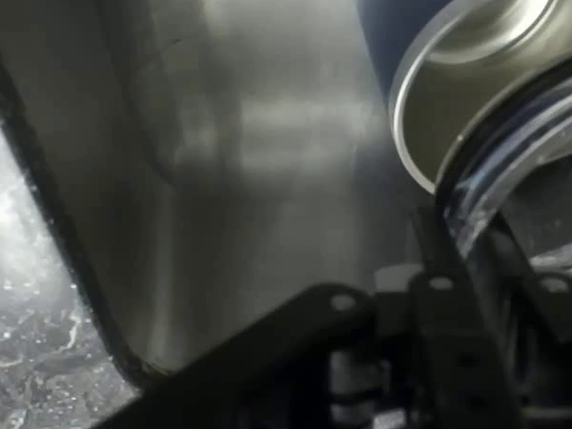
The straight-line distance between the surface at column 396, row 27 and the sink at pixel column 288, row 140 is 11.7 cm.
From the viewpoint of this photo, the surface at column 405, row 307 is 12.9 cm away.
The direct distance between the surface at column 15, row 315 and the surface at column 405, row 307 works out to 11.9 cm.
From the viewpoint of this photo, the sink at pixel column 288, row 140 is 32.5 cm away.
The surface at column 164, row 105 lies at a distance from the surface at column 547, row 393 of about 21.6 cm.
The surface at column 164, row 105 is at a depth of 29.4 cm.
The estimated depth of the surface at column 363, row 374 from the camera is 12.3 cm.
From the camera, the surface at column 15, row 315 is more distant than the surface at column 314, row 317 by 8.3 cm.
